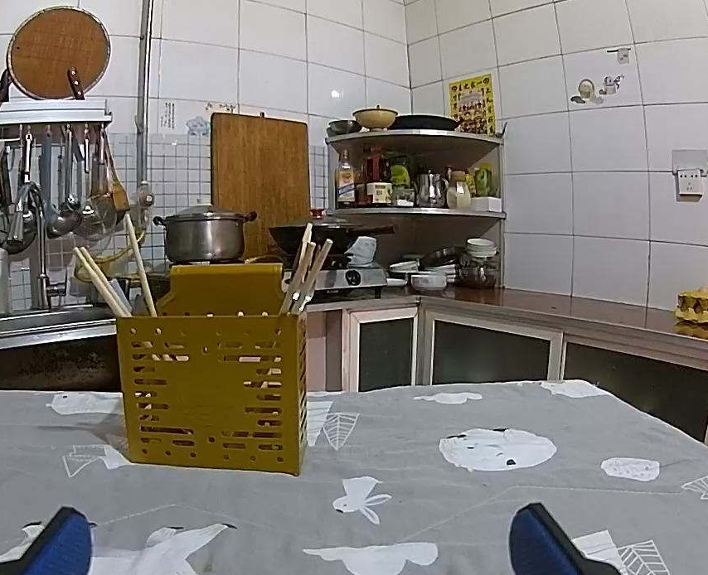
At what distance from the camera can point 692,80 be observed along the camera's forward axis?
141.3 centimetres

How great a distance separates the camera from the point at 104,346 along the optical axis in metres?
1.18

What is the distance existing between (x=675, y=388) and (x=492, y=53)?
64.31 inches

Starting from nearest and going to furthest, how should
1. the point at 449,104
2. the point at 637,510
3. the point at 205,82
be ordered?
1. the point at 637,510
2. the point at 205,82
3. the point at 449,104

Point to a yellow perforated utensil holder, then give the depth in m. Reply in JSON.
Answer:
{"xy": [214, 391], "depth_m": 0.389}

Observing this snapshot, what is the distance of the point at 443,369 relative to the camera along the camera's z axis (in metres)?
1.70

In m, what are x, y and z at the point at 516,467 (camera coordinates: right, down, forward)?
(0.141, 0.148, 0.399)

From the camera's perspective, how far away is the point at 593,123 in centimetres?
175.9

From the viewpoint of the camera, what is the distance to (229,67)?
1865mm

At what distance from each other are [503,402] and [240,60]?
1.80m

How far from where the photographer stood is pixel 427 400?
56.6 centimetres

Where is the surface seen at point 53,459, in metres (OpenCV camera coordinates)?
(-0.262, 0.145, 0.372)

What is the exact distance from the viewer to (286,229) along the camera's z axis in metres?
1.69

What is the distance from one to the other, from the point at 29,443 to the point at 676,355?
1275mm

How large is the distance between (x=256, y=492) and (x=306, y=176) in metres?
1.85

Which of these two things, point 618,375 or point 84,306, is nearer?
point 618,375

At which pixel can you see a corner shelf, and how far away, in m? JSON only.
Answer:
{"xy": [417, 180], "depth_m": 2.147}

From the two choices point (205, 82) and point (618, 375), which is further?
point (205, 82)

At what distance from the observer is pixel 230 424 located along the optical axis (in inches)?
15.39
